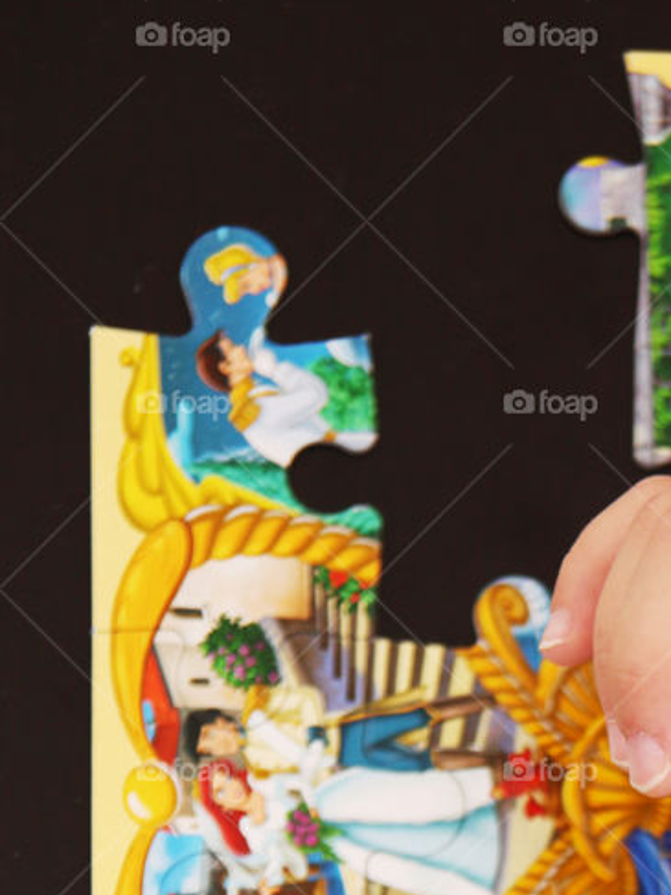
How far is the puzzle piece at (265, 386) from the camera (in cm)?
54.5
